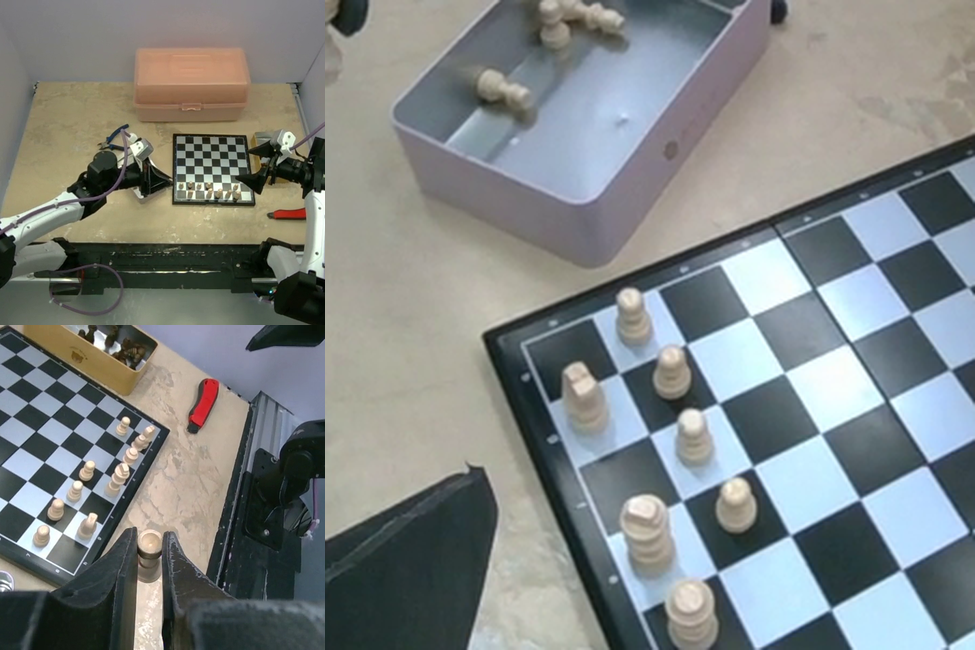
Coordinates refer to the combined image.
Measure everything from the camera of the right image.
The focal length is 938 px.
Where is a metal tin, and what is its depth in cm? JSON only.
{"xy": [583, 140], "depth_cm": 49.2}
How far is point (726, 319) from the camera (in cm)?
41.9
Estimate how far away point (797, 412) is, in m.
0.395
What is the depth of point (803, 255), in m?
0.441
